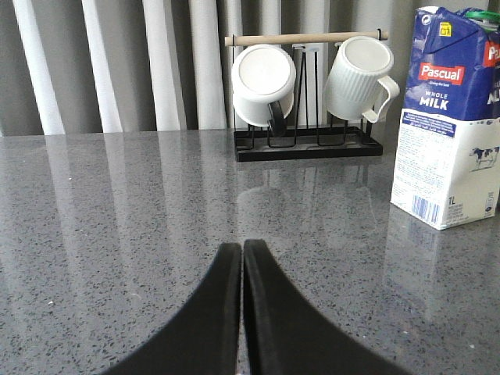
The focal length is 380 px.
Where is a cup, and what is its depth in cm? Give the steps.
Location: (358, 80)
Endpoints: (350, 119), (380, 41)
Apparent size = √((380 − 350)² + (119 − 41)²) = 84 px
Actual size ≈ 11.4 cm
Depth = focal length × actual size ÷ apparent size = 380 × 11.4 ÷ 84 = 51.6 cm
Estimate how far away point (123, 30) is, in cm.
71.0
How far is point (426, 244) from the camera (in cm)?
35.2
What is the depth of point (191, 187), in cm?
49.2
